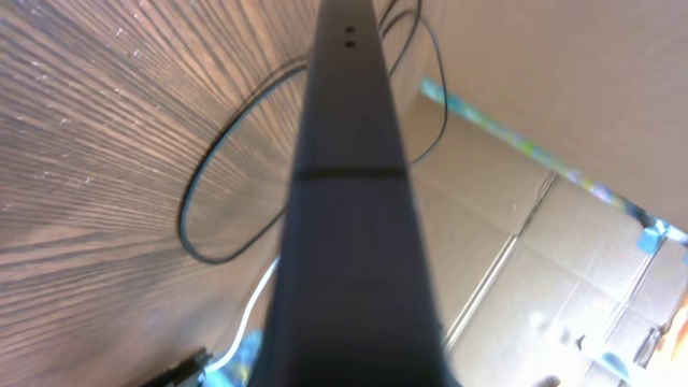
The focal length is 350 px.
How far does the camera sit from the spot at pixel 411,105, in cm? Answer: It's about 100.5 cm away.
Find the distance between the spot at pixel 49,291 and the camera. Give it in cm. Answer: Estimated at 19.8 cm.
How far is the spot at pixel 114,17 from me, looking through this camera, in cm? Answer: Looks like 14.3 cm.
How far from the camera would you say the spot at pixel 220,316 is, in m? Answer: 0.083 m or so.
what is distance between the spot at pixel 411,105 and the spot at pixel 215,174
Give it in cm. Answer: That's roughly 81.5 cm.
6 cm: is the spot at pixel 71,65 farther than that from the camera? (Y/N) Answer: Y
